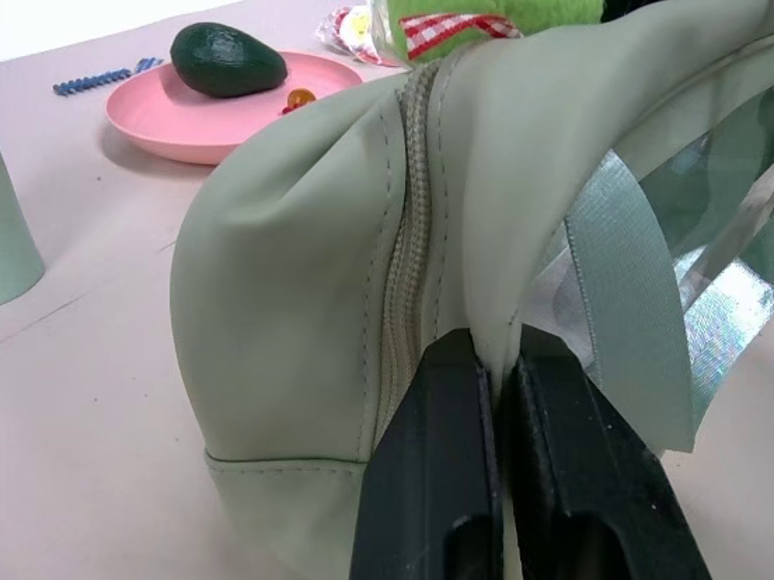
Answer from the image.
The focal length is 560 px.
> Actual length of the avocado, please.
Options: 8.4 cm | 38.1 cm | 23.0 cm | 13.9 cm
8.4 cm
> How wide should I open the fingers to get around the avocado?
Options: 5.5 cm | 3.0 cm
5.5 cm
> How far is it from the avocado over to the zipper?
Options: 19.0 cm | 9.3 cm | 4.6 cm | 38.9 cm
38.9 cm
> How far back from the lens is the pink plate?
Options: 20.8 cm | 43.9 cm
43.9 cm
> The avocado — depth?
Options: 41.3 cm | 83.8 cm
41.3 cm
